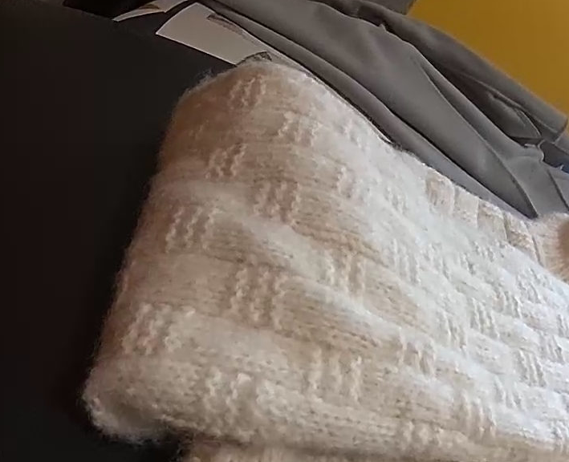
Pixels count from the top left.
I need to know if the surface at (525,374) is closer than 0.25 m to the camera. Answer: Yep.
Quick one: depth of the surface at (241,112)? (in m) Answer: Around 0.16 m.
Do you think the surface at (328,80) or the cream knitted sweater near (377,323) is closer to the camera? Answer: The cream knitted sweater near (377,323).
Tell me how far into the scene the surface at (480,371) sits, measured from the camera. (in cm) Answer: Around 14 cm.
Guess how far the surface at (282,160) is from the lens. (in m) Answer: Around 0.15 m.
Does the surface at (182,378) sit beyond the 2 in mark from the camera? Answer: Yep.
